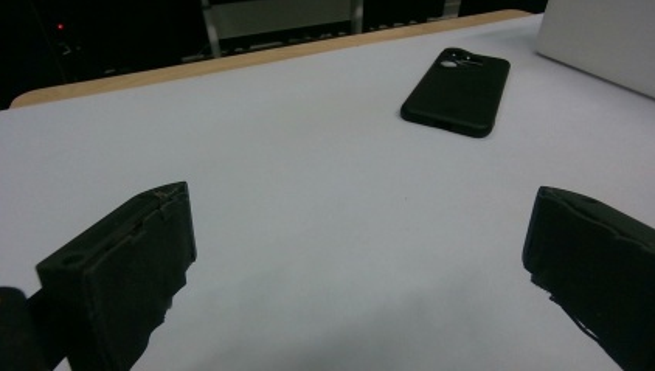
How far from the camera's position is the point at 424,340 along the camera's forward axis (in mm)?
153

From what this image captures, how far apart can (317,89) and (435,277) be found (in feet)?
0.764

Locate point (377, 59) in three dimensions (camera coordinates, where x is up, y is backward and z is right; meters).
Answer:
(0.151, -0.403, 0.060)

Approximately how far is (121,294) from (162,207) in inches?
0.81

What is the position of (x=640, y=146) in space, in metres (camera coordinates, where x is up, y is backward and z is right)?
(0.031, -0.266, 0.248)

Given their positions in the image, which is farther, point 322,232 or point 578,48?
point 578,48

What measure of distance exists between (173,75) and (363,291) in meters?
0.378

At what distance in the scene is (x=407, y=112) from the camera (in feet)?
0.962

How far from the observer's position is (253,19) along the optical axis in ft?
5.220

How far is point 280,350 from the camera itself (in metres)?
0.151

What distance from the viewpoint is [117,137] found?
28.1cm

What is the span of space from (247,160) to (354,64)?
8.10 inches

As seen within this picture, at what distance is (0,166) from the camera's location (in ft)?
0.827

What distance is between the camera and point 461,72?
348mm

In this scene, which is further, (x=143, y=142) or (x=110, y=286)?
(x=143, y=142)

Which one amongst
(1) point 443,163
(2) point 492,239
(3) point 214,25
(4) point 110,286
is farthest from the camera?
(3) point 214,25

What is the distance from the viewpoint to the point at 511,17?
56.9 cm

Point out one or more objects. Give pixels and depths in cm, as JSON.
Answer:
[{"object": "black phone case", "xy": [458, 92], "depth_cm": 31.4}, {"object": "bin", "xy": [601, 38], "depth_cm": 34.1}]
